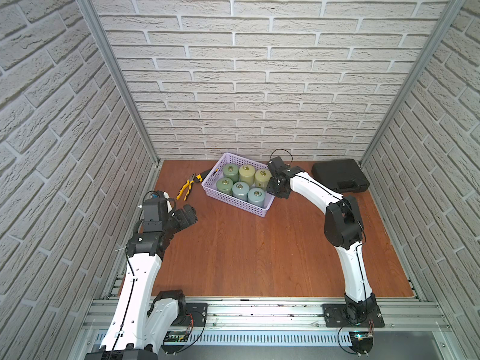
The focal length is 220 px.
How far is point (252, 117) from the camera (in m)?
1.056
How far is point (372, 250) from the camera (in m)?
0.914
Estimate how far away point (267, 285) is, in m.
0.825
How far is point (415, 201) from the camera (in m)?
0.880
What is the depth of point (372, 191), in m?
1.167
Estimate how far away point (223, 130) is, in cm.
111.3
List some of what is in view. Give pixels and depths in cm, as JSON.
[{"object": "yellow black pliers", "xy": [194, 178], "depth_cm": 112.8}, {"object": "black plastic tool case", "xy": [345, 176], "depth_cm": 108.9}]
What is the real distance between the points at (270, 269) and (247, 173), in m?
0.448
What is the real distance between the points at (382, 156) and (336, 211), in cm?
71.7
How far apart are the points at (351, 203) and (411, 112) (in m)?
0.620
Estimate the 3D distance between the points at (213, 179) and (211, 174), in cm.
3.6
